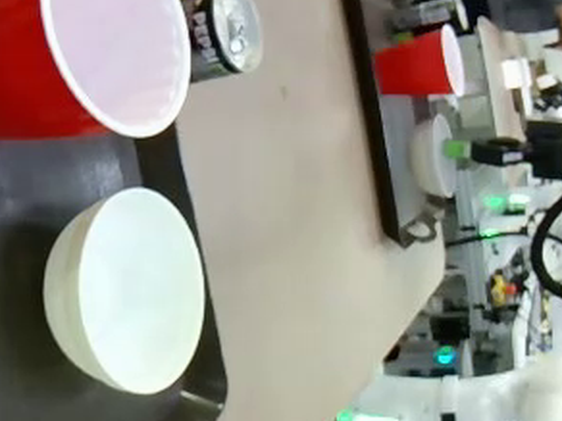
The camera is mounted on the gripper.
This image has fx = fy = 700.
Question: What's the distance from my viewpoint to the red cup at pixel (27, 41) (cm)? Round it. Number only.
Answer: 25

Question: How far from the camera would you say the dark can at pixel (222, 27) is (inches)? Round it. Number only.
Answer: 15

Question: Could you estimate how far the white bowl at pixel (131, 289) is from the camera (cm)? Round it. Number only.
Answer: 37

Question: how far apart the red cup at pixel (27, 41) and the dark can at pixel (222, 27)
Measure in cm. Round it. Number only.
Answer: 16

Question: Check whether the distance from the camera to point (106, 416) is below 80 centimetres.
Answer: yes

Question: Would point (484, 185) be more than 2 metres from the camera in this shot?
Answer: yes

